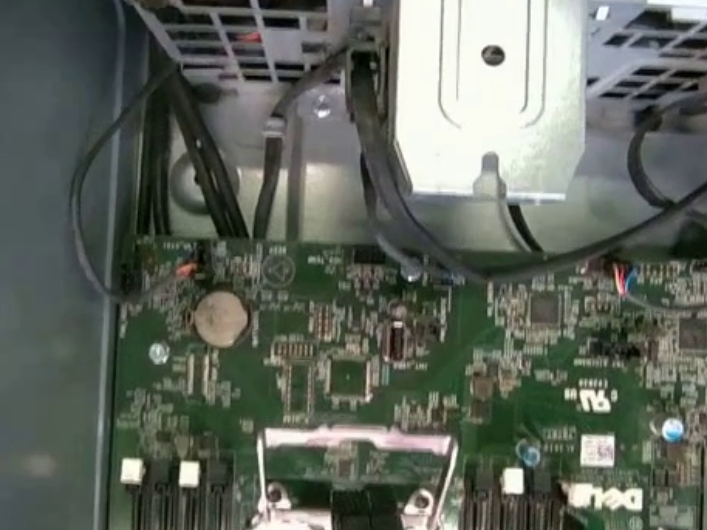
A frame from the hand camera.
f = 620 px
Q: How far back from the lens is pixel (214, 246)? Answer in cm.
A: 23.3 cm
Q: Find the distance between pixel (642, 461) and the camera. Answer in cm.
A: 23.8 cm
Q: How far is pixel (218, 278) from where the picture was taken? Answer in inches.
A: 9.2 in
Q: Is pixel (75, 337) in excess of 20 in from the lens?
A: No
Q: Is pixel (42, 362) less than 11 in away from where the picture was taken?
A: Yes
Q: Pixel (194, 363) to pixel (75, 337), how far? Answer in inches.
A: 1.9 in
